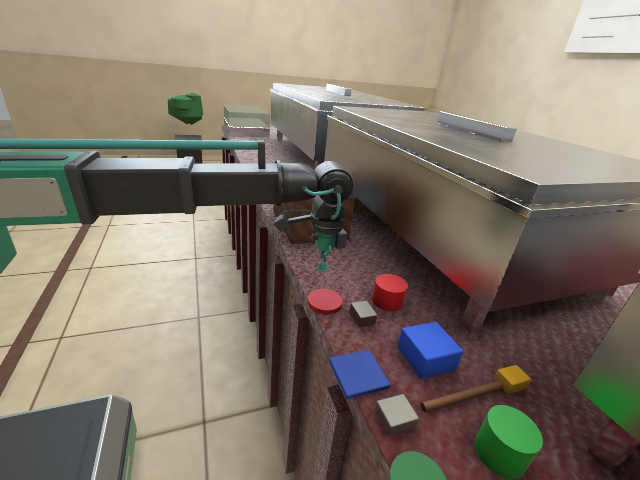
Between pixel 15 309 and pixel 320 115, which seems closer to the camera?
pixel 320 115

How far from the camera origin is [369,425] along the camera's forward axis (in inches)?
19.71

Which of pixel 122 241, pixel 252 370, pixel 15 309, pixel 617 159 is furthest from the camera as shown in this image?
pixel 122 241

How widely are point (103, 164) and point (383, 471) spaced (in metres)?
0.621

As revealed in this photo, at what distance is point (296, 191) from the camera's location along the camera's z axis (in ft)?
1.925

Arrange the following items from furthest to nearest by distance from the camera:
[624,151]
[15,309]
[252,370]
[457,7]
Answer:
[457,7] → [624,151] → [15,309] → [252,370]

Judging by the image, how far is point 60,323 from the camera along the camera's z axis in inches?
64.03

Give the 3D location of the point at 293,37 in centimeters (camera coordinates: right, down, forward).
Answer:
(-33.2, -253.8, 419.6)

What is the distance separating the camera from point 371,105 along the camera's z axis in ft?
4.615

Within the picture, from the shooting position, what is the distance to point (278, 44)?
4177 mm

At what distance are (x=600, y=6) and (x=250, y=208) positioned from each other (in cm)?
380.3

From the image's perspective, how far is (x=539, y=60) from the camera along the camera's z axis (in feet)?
11.929

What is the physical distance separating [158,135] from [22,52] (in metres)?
1.419

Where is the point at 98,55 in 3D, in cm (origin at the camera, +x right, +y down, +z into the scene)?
(-241.7, -201.3, 365.3)

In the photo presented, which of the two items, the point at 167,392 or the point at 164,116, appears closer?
the point at 167,392

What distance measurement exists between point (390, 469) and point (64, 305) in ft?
6.311

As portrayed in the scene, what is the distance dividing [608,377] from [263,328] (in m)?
1.165

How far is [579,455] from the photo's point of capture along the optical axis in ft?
1.606

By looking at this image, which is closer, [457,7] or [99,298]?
[99,298]

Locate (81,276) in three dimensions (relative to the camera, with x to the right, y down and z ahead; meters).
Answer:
(-1.398, 0.214, 1.962)

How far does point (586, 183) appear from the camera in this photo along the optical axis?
0.544 m

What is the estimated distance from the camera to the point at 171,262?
2.176 m

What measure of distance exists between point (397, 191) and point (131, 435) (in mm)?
1123
